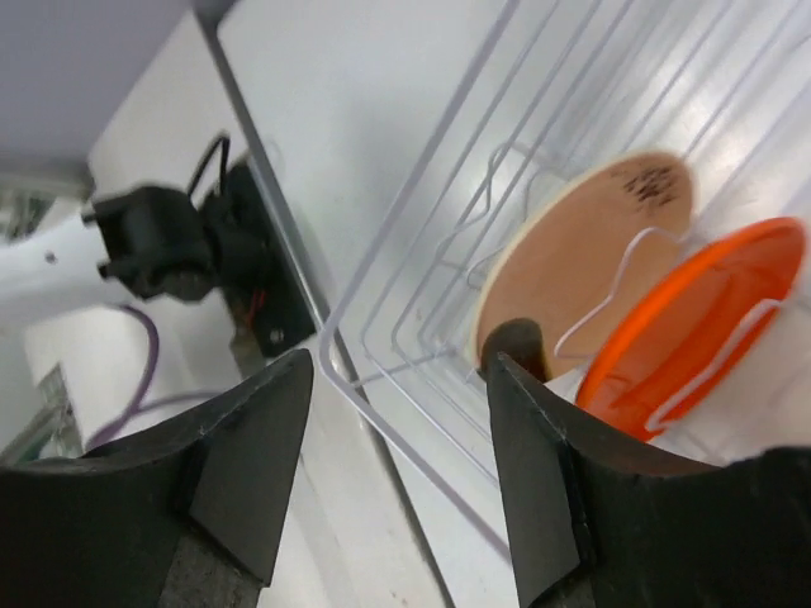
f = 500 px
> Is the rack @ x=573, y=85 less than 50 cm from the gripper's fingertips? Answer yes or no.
yes
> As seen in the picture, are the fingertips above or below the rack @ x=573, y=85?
below
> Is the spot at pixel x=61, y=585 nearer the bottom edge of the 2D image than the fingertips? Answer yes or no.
yes
